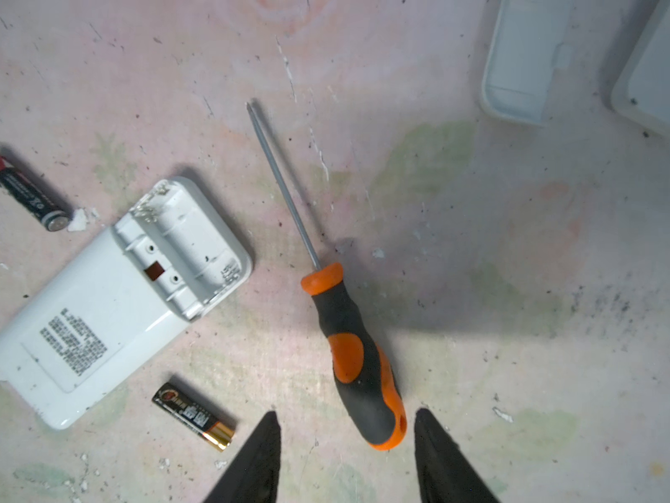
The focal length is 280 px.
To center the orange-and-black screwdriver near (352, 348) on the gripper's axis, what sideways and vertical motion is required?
right: 5 millimetres; up: 4 millimetres

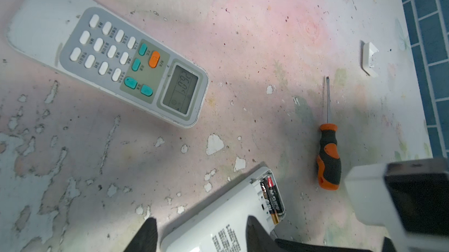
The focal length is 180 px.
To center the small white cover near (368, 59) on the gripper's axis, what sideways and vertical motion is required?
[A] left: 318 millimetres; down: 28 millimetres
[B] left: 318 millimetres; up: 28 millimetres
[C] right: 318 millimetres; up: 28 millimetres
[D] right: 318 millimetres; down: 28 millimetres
[C] right: 318 millimetres; up: 28 millimetres

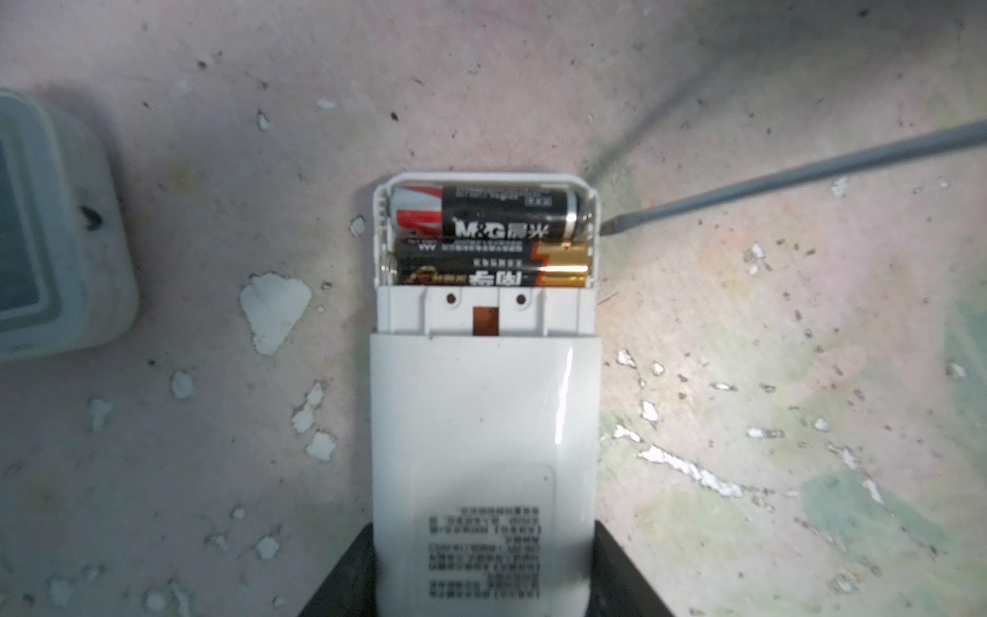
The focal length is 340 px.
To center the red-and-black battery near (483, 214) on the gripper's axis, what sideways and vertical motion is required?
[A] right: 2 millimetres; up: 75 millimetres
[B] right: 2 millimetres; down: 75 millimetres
[A] right: 2 millimetres; up: 75 millimetres

